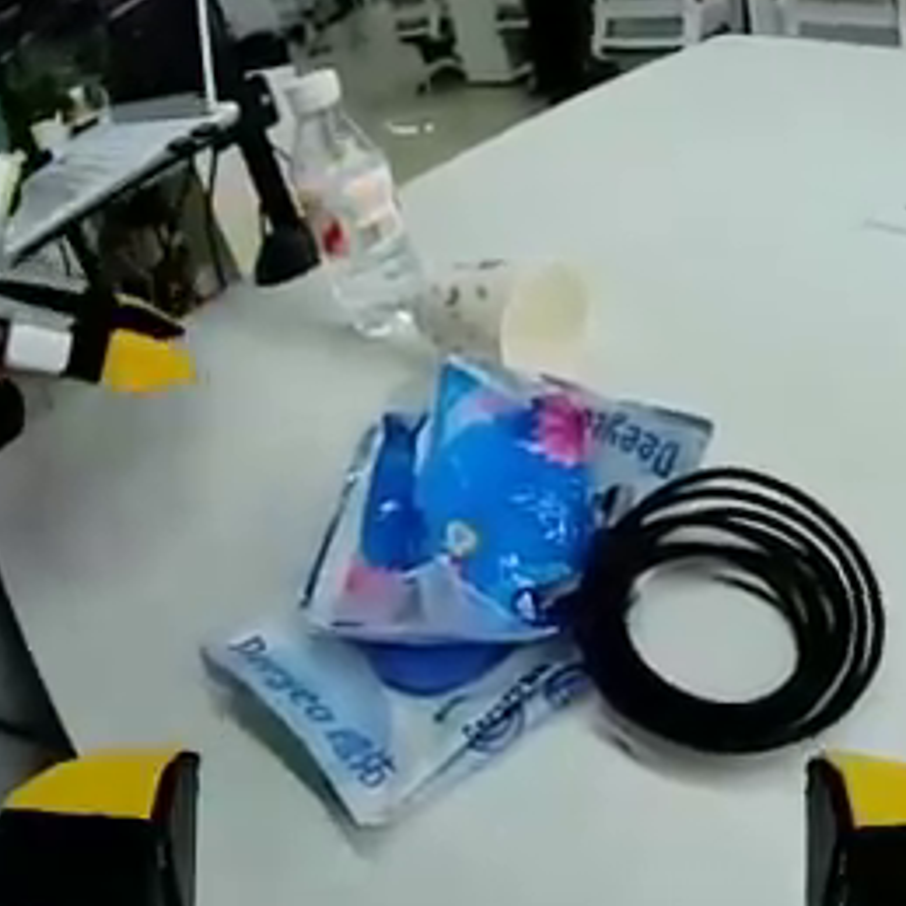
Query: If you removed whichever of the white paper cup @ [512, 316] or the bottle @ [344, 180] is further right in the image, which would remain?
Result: the bottle
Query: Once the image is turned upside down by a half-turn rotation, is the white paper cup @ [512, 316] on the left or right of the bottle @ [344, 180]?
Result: left
